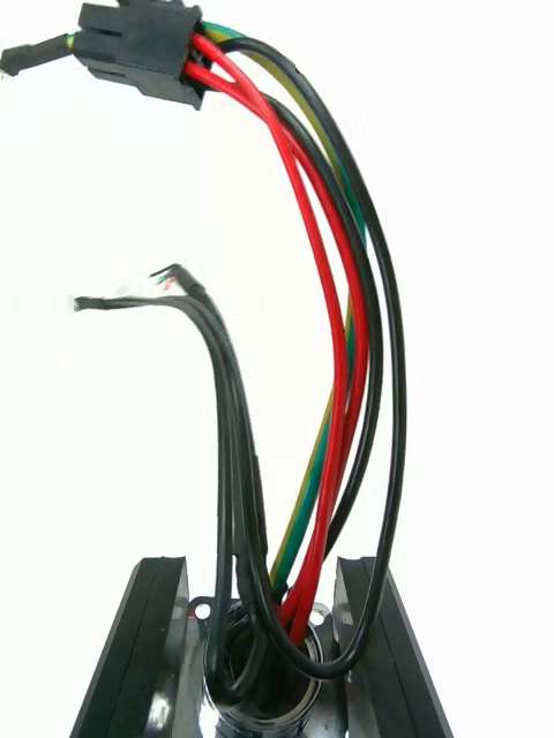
Say the depth of the surface at x=20, y=697.
roughly 239 mm
The surface at x=23, y=149 vs the surface at x=17, y=401: is the first one nearer the camera? (yes/no)
no
depth of the surface at x=286, y=501
roughly 270 mm
Out of the surface at x=266, y=254 and the surface at x=117, y=559, which is closer in?
the surface at x=117, y=559
Tell me how far into the scene the surface at x=473, y=444 sits, measured from the camera.
roughly 283 mm
